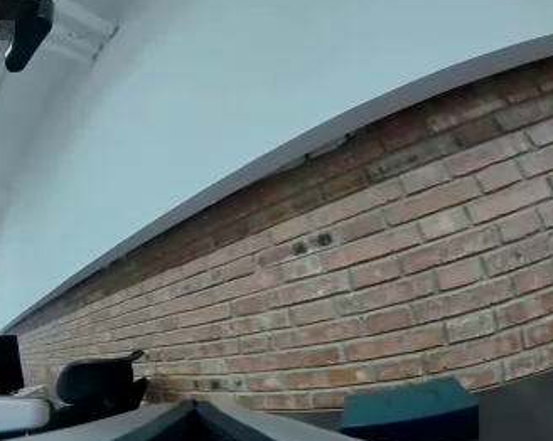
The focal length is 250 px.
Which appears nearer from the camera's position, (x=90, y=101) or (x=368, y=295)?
(x=368, y=295)

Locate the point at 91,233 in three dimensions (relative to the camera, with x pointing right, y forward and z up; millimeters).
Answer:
(-786, 918, -23)

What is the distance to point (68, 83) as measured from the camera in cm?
139.9

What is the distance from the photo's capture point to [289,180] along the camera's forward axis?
0.754m

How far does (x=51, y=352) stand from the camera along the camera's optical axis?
47.72 inches

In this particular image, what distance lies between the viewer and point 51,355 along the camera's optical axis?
1.204 m

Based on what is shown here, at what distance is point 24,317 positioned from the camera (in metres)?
1.381

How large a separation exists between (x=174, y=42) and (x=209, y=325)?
3.562 feet

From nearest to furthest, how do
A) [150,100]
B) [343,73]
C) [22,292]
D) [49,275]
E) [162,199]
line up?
[343,73] < [162,199] < [150,100] < [49,275] < [22,292]

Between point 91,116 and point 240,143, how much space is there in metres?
0.997

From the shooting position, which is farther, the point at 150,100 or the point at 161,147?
the point at 150,100

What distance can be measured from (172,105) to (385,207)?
28.66 inches

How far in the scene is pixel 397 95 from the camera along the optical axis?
57.5 cm

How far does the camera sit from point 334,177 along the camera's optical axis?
0.707 metres

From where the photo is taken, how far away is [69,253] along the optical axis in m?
0.988

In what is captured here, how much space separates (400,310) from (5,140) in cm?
301.7

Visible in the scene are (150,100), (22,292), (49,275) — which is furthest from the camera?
(22,292)

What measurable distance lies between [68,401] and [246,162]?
0.838 m

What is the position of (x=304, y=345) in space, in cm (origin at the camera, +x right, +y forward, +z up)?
(8.7, 63.6, -32.3)

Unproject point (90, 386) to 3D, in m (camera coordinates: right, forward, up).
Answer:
(-0.520, 0.497, -0.473)

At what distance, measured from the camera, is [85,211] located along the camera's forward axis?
0.969m

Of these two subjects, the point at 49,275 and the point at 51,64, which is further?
the point at 51,64

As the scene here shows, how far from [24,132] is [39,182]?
32.24 inches
